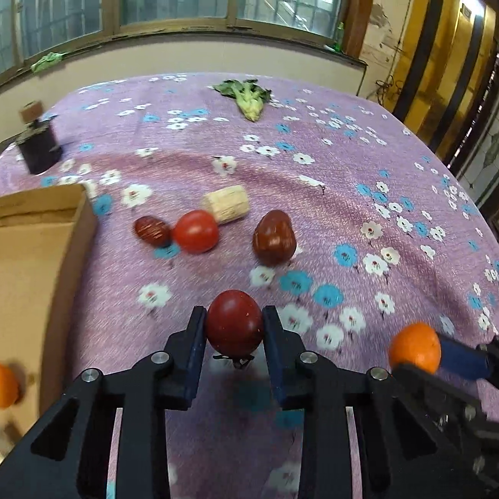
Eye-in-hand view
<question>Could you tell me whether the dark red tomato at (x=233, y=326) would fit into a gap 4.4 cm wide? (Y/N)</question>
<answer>Y.</answer>
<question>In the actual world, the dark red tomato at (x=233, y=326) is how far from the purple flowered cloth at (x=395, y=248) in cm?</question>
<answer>17.0 cm.</answer>
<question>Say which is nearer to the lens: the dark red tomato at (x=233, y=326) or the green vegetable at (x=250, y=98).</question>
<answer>The dark red tomato.</answer>
